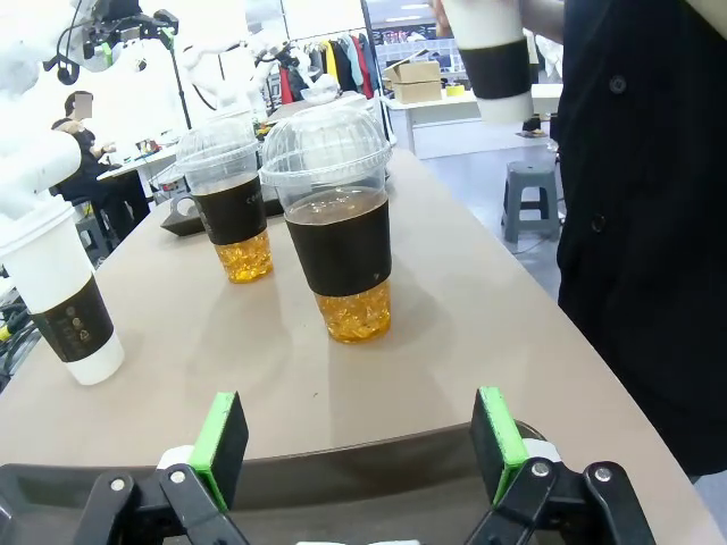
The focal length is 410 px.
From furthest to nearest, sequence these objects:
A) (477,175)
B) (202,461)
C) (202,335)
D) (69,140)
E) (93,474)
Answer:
(477,175), (69,140), (202,335), (93,474), (202,461)

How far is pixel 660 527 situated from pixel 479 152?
14.709 feet

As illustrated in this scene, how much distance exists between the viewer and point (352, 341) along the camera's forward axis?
12.85 inches

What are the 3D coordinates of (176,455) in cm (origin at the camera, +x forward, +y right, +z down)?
(9.9, -5.2, 4.8)

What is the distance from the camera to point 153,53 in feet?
7.027

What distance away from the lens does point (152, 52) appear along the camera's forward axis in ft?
7.011

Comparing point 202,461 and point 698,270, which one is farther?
point 698,270

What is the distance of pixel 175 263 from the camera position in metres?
0.541

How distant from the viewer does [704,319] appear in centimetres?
22.2

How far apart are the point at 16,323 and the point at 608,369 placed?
993 mm

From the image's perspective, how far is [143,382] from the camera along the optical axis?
322mm

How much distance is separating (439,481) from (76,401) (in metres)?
0.326

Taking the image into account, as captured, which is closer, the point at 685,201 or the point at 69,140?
the point at 685,201

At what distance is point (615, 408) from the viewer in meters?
0.221

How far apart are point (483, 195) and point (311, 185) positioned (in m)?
3.003

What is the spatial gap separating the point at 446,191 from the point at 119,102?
2.513 m

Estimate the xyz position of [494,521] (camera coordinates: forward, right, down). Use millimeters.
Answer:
(72, 27, 49)

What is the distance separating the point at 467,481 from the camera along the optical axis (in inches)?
7.82

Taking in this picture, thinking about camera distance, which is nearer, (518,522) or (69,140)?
(518,522)

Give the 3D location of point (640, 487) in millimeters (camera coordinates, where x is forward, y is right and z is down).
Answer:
(168, 150, 111)

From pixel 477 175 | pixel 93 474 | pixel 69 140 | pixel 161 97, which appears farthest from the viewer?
pixel 477 175

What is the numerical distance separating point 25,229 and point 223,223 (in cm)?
20.4

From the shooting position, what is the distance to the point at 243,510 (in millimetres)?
202
